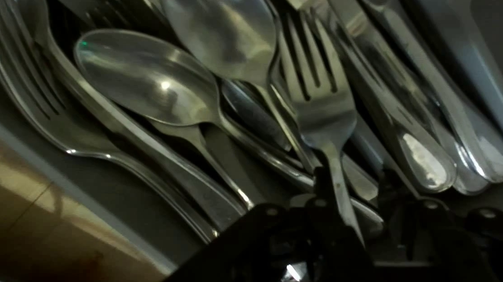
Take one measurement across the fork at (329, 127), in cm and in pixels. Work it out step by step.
Real size ≈ 2.5 cm
Endpoints: (301, 135), (356, 121)
Size in the image = √((356 − 301)² + (135 − 121)²) = 57 px
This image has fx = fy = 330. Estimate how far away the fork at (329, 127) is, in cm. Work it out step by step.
Distance = focal length × real size ÷ size in the image = 330 × 2.5 ÷ 57 = 14.5 cm
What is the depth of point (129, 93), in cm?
15.3
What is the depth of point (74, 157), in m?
0.157
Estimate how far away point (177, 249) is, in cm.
17.9
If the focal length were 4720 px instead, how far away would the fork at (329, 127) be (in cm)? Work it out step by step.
Distance = focal length × real size ÷ size in the image = 4720 × 2.5 ÷ 57 = 207.0 cm
